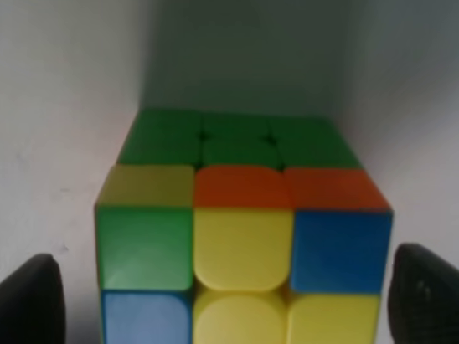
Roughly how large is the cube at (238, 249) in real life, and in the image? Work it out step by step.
Actual span ~ 2.0 cm
Edges: (194, 248), (291, 251)
Apparent span = sqrt((291 - 194)**2 + (251 - 248)**2) = 97 px
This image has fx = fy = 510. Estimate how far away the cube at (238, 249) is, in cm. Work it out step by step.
Distance = focal length * actual span / apparent span = 510 * 2.0 / 97 = 10.5 cm
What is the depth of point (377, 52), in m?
0.145
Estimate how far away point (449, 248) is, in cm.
16.5
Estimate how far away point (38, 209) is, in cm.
17.0
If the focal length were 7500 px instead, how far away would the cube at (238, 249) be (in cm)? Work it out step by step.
Distance = focal length * actual span / apparent span = 7500 * 2.0 / 97 = 154.6 cm
